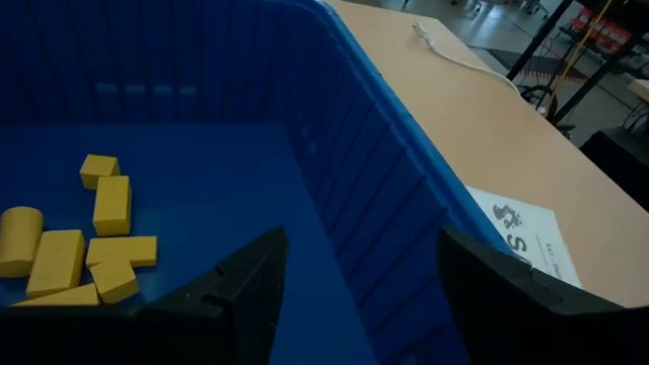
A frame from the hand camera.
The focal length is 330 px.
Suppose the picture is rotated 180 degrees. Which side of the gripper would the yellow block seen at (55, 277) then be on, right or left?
right
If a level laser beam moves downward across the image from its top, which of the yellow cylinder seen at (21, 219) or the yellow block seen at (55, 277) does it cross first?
the yellow cylinder
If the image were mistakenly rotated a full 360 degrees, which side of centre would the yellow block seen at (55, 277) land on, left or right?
left
